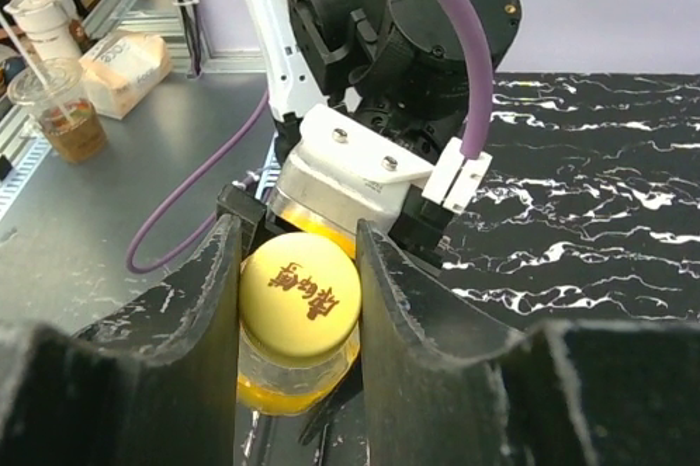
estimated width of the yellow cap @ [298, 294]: 2.0 centimetres
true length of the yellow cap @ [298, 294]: 2.8 centimetres
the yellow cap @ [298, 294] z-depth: 11.6 centimetres
